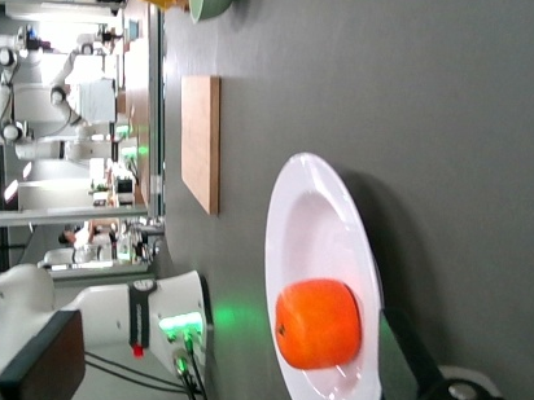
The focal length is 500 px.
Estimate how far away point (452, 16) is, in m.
0.279
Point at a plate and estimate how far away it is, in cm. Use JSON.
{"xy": [318, 212], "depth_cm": 42.7}
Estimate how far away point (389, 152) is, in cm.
34.4
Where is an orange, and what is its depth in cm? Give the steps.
Location: (318, 324)
Opposite edges: (310, 278), (324, 368)
Apparent span = sqrt((324 - 310)^2 + (368 - 278)^2) = 91 px
True span: about 6.6 cm
Distance from the camera = focal length * true span / apparent span = 500 * 6.6 / 91 = 36.3 cm
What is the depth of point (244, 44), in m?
0.691
